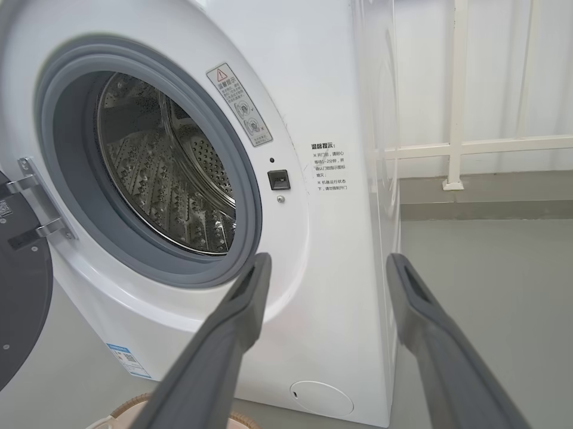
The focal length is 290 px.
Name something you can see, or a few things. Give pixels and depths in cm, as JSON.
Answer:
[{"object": "white railing post", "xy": [455, 120], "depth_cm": 88.7}, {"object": "raised grey kerb", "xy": [535, 205], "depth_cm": 81.9}]

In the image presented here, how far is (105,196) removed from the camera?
49.8 centimetres

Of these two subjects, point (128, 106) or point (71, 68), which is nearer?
point (71, 68)

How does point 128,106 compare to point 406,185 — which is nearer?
point 128,106

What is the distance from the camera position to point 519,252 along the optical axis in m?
0.73

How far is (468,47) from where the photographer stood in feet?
2.69

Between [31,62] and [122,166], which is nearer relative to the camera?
[31,62]

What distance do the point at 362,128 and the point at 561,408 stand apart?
0.56 m

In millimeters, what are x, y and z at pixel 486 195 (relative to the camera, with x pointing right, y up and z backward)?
(663, 62, -902)

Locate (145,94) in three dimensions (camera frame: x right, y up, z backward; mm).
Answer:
(-281, 241, -604)

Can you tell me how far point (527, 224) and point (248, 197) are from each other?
3.055 ft

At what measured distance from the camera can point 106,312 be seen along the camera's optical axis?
1.829ft

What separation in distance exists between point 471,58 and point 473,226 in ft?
1.73

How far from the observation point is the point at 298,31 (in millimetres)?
222

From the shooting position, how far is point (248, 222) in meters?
0.35

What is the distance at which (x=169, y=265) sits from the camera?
488 millimetres

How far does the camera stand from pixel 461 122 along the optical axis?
884 mm

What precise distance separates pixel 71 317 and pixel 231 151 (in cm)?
98.7
